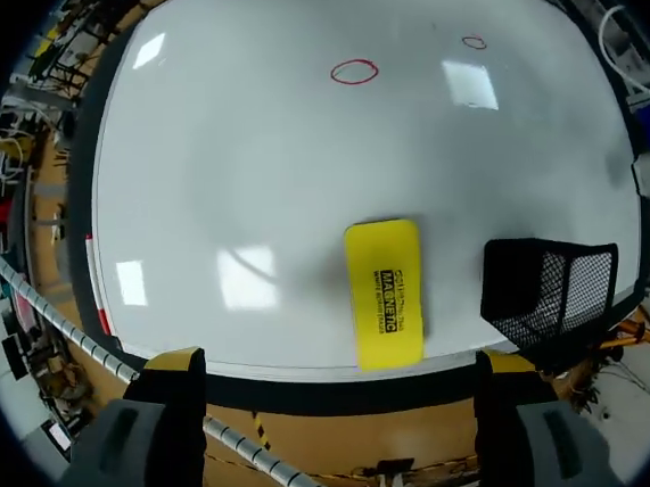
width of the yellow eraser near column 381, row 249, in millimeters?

Around 48 millimeters, I'd say.

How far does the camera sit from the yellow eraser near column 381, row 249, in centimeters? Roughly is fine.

It's 16 centimeters away.

